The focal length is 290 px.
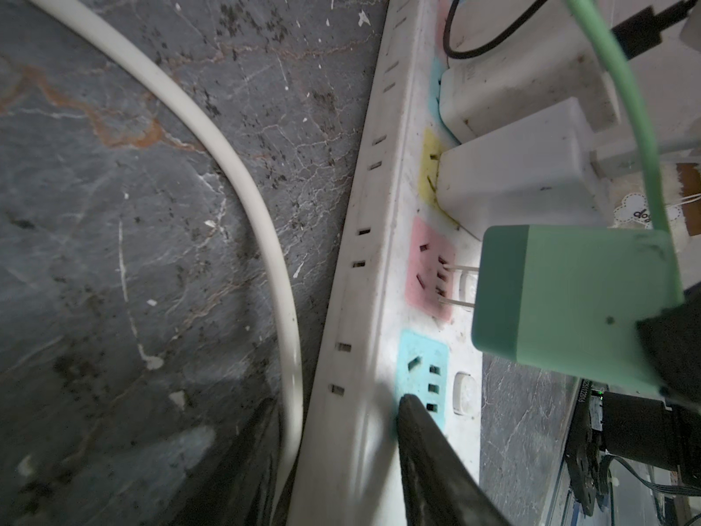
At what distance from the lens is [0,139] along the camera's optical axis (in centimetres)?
6.3

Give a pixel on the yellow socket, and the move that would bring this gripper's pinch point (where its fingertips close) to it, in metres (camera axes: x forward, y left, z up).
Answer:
[428, 150], offset (0.036, -0.039, 0.094)

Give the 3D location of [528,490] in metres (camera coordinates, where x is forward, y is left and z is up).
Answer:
(0.241, -0.137, -0.164)

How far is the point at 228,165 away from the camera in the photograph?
0.315 ft

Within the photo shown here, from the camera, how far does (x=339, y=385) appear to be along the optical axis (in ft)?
0.326

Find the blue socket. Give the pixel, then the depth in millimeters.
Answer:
(420,364), 112 millimeters

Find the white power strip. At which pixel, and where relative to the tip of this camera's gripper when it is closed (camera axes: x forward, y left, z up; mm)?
(384, 205), offset (17, -17, 68)

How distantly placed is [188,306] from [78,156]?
46 millimetres

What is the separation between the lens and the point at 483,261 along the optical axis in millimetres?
103

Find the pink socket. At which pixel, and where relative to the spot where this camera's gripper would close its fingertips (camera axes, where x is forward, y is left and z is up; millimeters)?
(423, 241), offset (25, -34, 55)

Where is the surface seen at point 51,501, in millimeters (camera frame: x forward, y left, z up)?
(65, 67, -49)

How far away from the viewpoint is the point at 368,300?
0.338ft

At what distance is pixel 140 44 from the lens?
3.25 inches

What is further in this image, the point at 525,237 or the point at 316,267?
the point at 316,267

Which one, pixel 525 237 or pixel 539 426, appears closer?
pixel 525 237

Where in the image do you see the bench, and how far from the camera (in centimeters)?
(79, 228), 7.1 centimeters

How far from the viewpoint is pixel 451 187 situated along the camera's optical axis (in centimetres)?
12.7

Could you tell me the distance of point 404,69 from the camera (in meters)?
0.133

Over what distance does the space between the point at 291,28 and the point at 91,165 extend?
9.5cm

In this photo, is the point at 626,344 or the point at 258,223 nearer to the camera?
the point at 626,344

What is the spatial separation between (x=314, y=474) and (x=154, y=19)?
0.141 m

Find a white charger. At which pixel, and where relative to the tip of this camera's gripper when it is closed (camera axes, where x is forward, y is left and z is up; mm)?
(516,173), offset (14, -65, 78)

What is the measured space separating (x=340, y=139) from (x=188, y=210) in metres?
0.076
